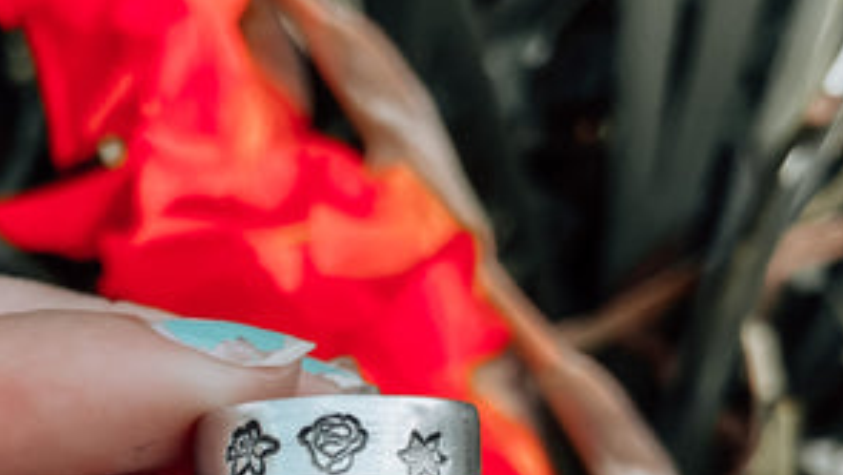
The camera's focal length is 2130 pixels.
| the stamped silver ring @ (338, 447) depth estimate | 0.149 m |
